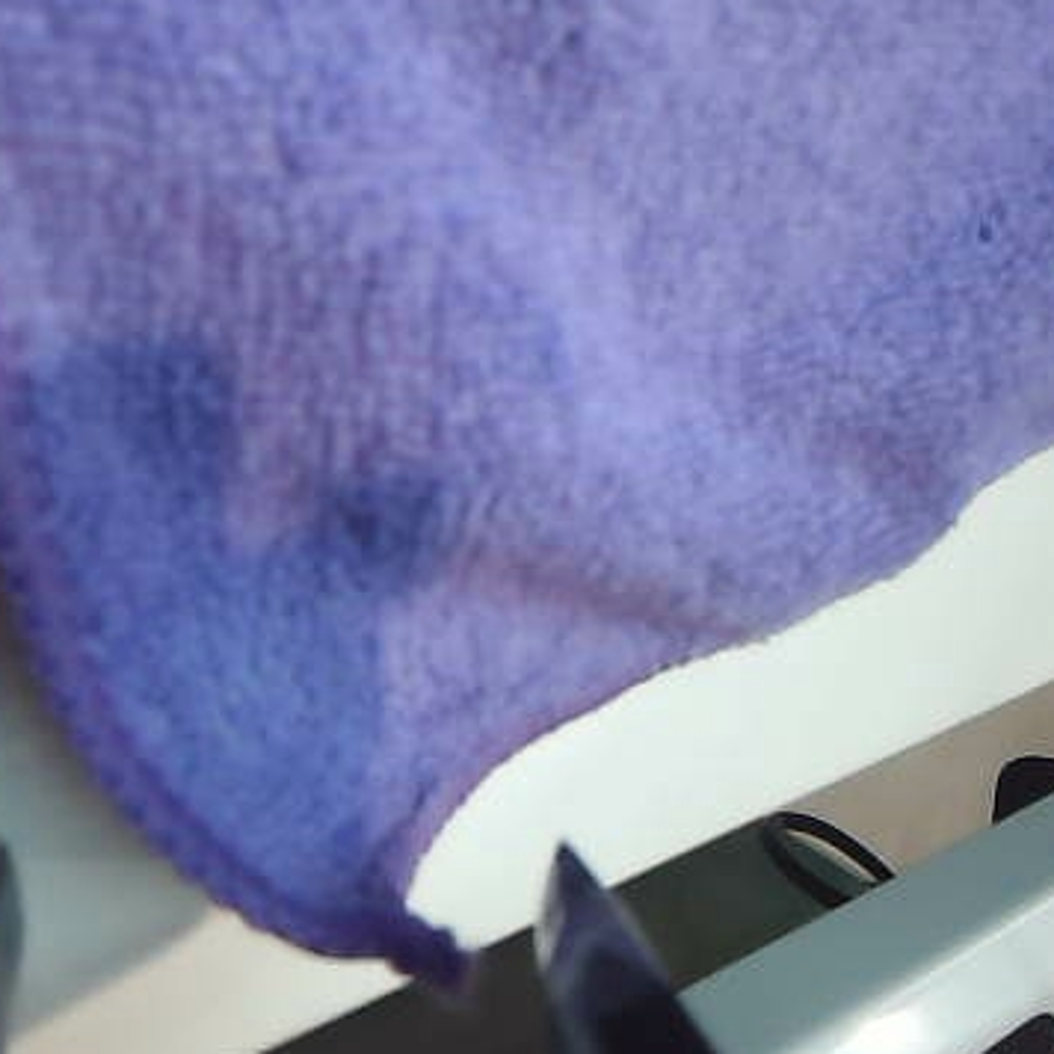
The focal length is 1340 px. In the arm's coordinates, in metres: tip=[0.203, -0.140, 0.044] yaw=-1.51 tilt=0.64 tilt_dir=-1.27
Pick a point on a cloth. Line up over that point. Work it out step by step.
Cloth: at (525, 140)
Spot straight below the gripper: (172, 769)
Offset right in the picture ≈ 0.034 m
Offset up in the picture ≈ 0.047 m
Picture right, in the arm's axes = (cos(yaw), sin(yaw)) = (cos(-1.51), sin(-1.51)) = (0.061, -0.998)
Picture up, in the arm's axes = (-sin(yaw), cos(yaw)) = (0.998, 0.061)
Move = offset right * picture right + offset up * picture up = 0.034 * (0.061, -0.998) + 0.047 * (0.998, 0.061) = (0.049, -0.031) m
New position = tip + move = (0.203, -0.140) + (0.049, -0.031) = (0.252, -0.171) m
Distance to move = sqrt(0.049^2 + (-0.031)^2) = 0.058 m
Lined up to begin with (within 0.02 m)? 0.058 >= 0.02, so no
